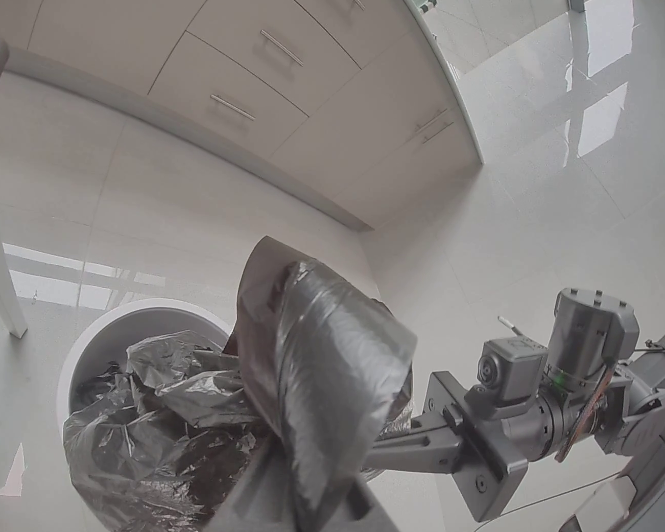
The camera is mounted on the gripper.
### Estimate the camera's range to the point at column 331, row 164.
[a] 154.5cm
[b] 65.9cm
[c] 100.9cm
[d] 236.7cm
c

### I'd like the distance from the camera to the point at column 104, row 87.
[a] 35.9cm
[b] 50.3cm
b

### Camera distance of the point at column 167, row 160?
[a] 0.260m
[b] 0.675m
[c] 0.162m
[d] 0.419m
b

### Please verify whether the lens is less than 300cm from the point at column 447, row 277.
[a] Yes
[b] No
a

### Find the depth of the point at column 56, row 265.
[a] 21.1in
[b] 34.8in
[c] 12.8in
c

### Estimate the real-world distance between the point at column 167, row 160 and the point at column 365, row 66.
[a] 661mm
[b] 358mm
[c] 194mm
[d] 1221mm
a

